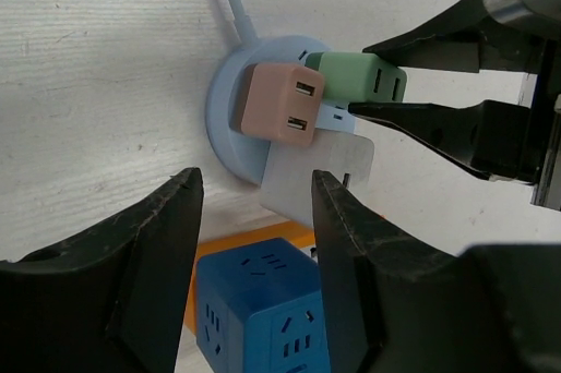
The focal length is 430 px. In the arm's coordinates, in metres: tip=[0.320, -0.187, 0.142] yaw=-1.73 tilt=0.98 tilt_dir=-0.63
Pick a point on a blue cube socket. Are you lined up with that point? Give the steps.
Blue cube socket: pixel (261, 326)
Where the gripper would land if it went straight down: (145, 151)
Error right in the image ≈ 0.024 m
Error up in the image ≈ -0.074 m
Image right, in the arm's axes = (cos(yaw), sin(yaw)) = (cos(-1.73), sin(-1.73)) = (-0.159, -0.987)
Image up, in the arm's axes = (-sin(yaw), cos(yaw)) = (0.987, -0.159)
Move = error right × image right + error up × image up = 0.024 × (-0.159, -0.987) + (-0.074) × (0.987, -0.159) = (-0.077, -0.012) m
Target = tip + move = (0.320, -0.187) + (-0.077, -0.012) = (0.243, -0.199) m
Distance to move = √((-0.077)² + (-0.012)²) = 0.078 m
Lined up (within 0.02 m)? 0.078 ≥ 0.02, so no
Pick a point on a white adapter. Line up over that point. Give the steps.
White adapter: pixel (343, 154)
Where the gripper would land if it went straight down: (145, 151)
Error right in the image ≈ 0.077 m
Error up in the image ≈ 0.001 m
Image right, in the arm's axes = (cos(yaw), sin(yaw)) = (cos(-1.73), sin(-1.73)) = (-0.159, -0.987)
Image up, in the arm's axes = (-sin(yaw), cos(yaw)) = (0.987, -0.159)
Move = error right × image right + error up × image up = 0.077 × (-0.159, -0.987) + 0.001 × (0.987, -0.159) = (-0.011, -0.076) m
Target = tip + move = (0.320, -0.187) + (-0.011, -0.076) = (0.309, -0.263) m
Distance to move = √((-0.011)² + (-0.076)²) = 0.077 m
Lined up already (within 0.02 m)? 0.077 ≥ 0.02, so no
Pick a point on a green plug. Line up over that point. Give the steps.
Green plug: pixel (358, 77)
Where the gripper would land if it went straight down: (145, 151)
Error right in the image ≈ 0.082 m
Error up in the image ≈ 0.040 m
Image right, in the arm's axes = (cos(yaw), sin(yaw)) = (cos(-1.73), sin(-1.73)) = (-0.159, -0.987)
Image up, in the arm's axes = (-sin(yaw), cos(yaw)) = (0.987, -0.159)
Move = error right × image right + error up × image up = 0.082 × (-0.159, -0.987) + 0.040 × (0.987, -0.159) = (0.026, -0.087) m
Target = tip + move = (0.320, -0.187) + (0.026, -0.087) = (0.346, -0.274) m
Distance to move = √(0.026² + (-0.087)²) = 0.091 m
Lined up already (within 0.02 m)? 0.091 ≥ 0.02, so no
